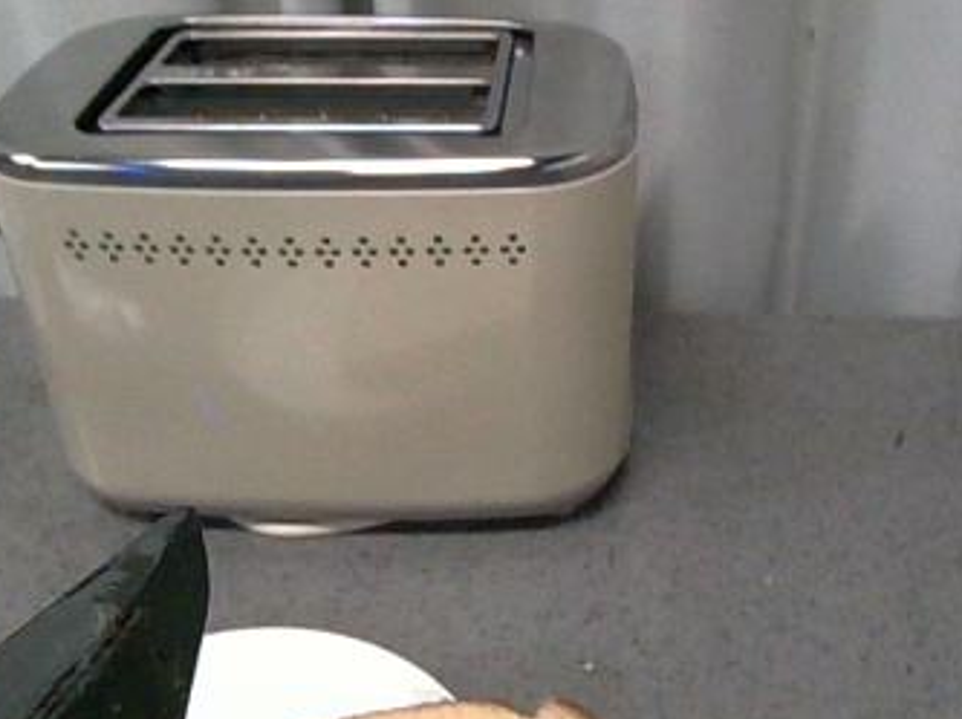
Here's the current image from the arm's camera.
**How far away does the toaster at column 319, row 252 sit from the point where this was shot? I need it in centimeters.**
41.8 centimeters

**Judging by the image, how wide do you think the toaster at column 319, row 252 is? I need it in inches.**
9.2 inches

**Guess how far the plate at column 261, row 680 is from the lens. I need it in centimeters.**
42.1 centimeters

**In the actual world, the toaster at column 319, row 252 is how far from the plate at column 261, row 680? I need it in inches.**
6.2 inches

